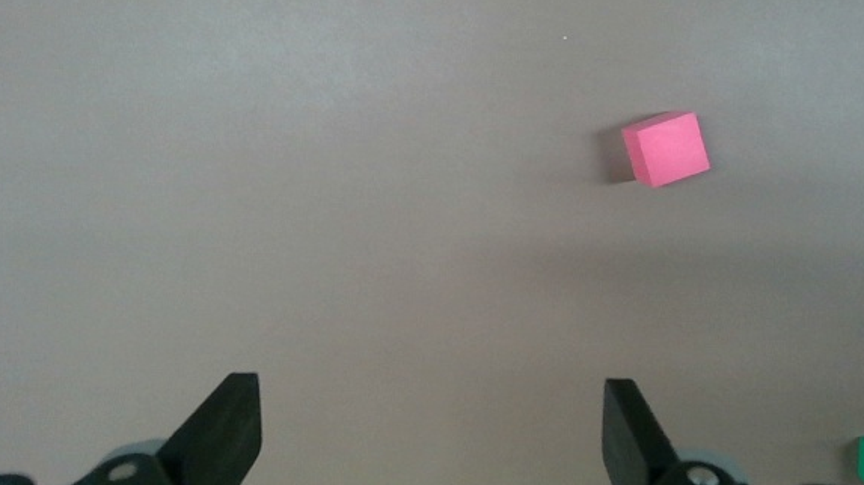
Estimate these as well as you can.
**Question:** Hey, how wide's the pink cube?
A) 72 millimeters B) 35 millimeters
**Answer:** A)

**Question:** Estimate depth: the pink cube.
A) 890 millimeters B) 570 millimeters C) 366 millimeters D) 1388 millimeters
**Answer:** B)

